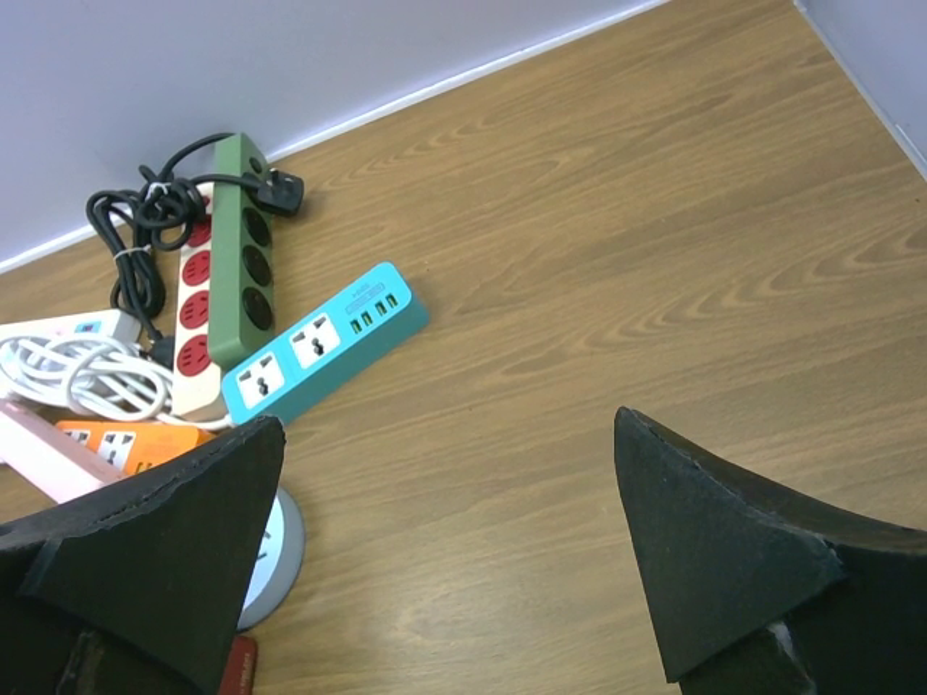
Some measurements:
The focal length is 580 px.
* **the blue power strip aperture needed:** 5.5 cm
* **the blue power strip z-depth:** 40.6 cm
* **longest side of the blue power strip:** 15.6 cm
